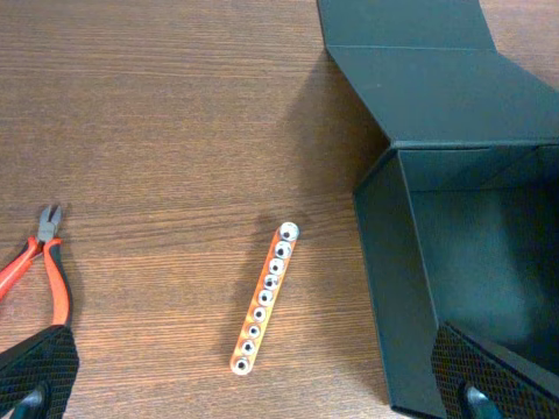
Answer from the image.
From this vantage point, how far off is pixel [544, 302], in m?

about 0.343 m

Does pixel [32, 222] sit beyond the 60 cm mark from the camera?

no

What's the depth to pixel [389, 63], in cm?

about 38.8 cm

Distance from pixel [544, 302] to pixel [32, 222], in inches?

about 17.3 in

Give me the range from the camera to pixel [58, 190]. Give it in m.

about 0.301 m

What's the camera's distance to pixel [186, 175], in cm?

about 32.5 cm

